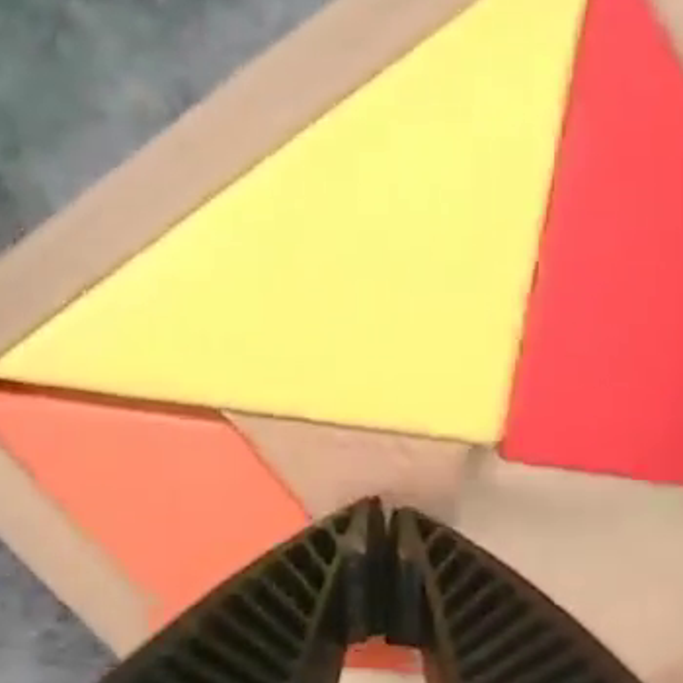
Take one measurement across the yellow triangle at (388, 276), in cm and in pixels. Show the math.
Actual span ≈ 5.2 cm
Endpoints: (289, 142), (500, 426)
Span in pixels = sqrt((500 - 289)^2 + (426 - 142)^2) = 354 px
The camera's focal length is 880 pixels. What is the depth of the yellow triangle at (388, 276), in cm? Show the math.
Depth = focal length * actual span / span in pixels = 880 * 5.2 / 354 = 12.9 cm
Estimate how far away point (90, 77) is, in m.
0.123
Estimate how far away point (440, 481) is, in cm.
14.2
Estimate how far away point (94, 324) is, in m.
0.127
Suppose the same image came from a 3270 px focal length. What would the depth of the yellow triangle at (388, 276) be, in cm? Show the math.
Depth = focal length * actual span / span in pixels = 3270 * 5.2 / 354 = 48.0 cm
